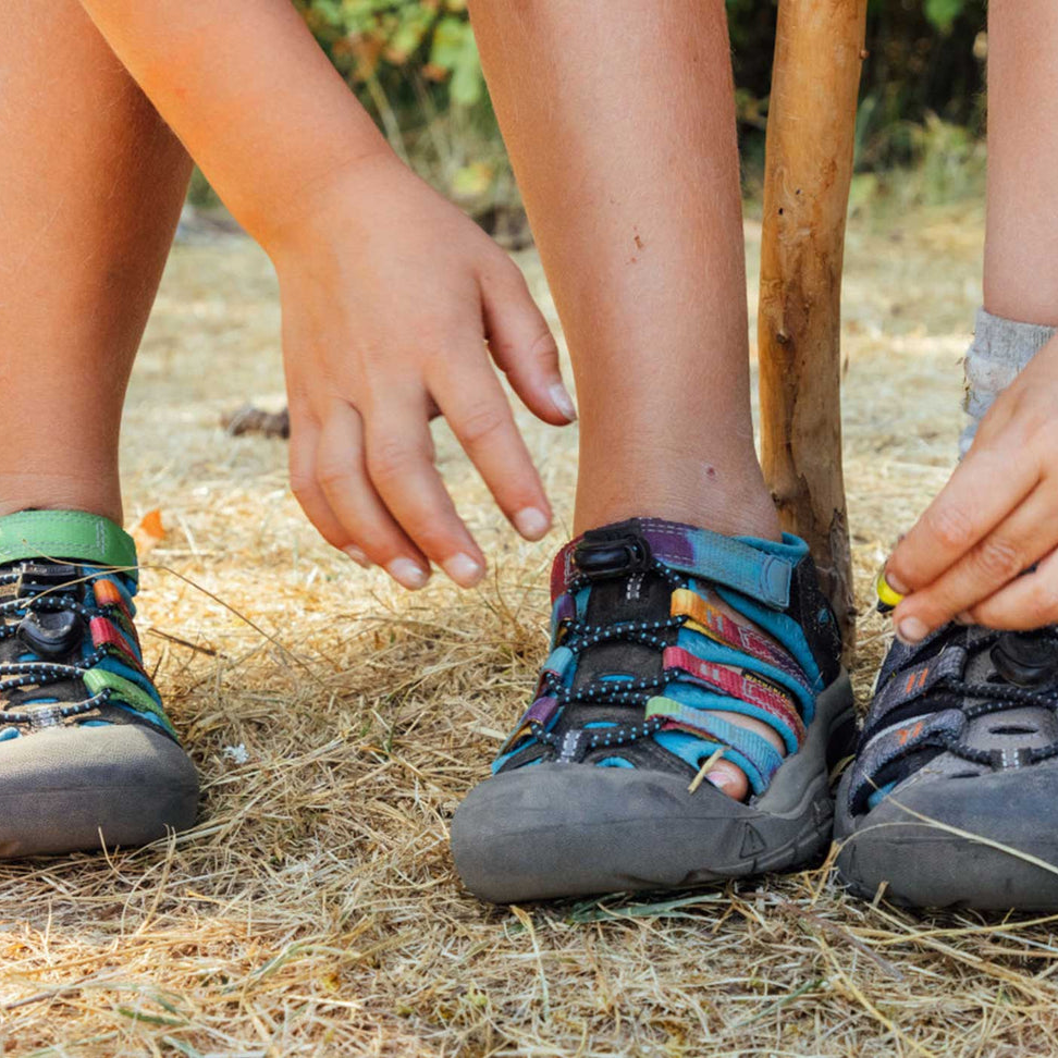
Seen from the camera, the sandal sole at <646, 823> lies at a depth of 45.4 centimeters.
